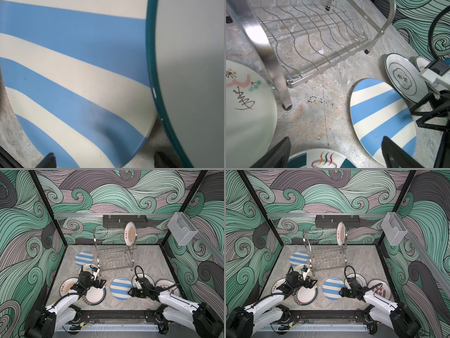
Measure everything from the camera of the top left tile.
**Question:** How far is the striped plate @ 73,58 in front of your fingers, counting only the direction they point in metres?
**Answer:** About 0.057 meters

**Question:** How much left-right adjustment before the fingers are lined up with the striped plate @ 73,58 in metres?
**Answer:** 0.026 meters to the left

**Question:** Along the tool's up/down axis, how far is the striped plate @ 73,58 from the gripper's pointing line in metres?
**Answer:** 0.051 meters up

